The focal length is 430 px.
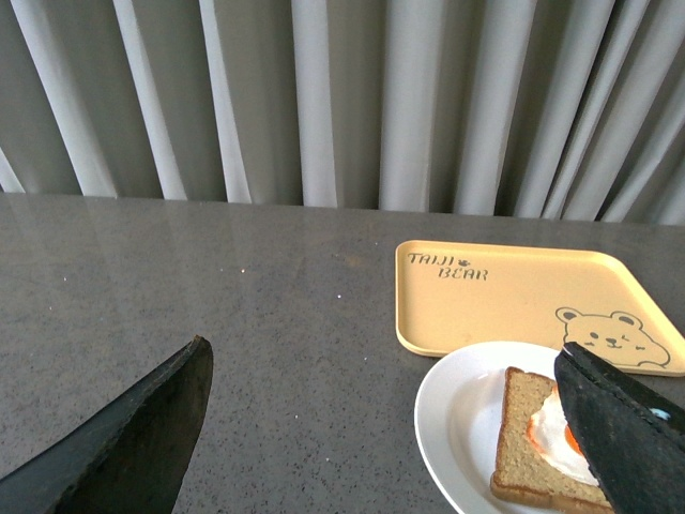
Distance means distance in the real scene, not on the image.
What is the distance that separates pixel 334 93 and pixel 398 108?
0.317ft

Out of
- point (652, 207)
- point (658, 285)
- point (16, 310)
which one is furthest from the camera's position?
point (652, 207)

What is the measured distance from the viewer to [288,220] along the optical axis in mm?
699

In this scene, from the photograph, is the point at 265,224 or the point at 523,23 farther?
the point at 265,224

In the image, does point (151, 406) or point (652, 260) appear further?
point (652, 260)

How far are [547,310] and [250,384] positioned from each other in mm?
347

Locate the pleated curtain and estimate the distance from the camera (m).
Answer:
[343,96], 0.629 m

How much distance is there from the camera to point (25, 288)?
0.534 metres

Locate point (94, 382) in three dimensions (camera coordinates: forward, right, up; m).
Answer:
(0.404, -0.236, -0.114)

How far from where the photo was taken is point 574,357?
0.308 feet

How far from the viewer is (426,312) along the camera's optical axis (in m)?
0.495

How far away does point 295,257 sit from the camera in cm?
59.8

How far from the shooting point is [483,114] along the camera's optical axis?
0.619 meters

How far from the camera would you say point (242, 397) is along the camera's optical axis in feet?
1.273

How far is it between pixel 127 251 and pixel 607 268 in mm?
670

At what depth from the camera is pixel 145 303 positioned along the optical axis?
50.8 centimetres

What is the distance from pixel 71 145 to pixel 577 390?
2.713 feet

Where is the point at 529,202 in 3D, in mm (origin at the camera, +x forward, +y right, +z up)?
(700, 307, 99)
